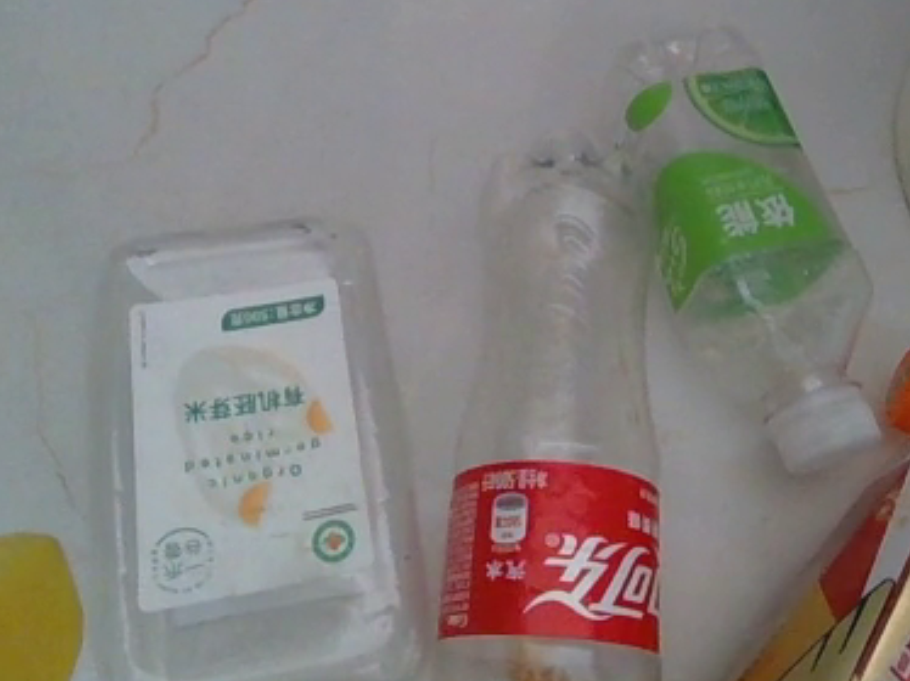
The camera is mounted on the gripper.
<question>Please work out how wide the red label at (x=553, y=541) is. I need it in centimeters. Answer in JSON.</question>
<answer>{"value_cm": 5.8}</answer>
